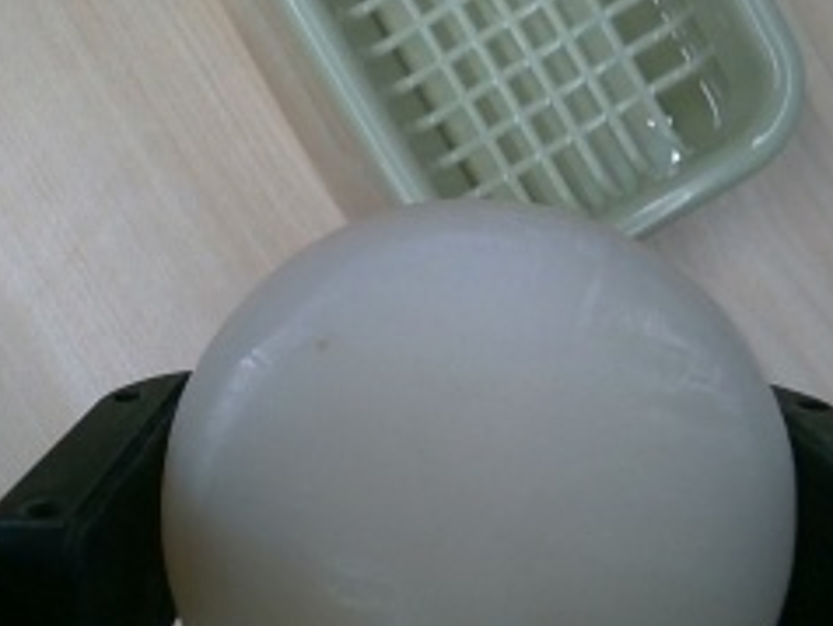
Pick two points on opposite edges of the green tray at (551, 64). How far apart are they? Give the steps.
Real span ≈ 9.2 cm
Edges: (337, 89), (799, 89)
Apparent span = 799 - 337 = 462 px
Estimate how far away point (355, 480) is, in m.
0.072
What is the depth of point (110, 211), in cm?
19.2
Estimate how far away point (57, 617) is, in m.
0.066
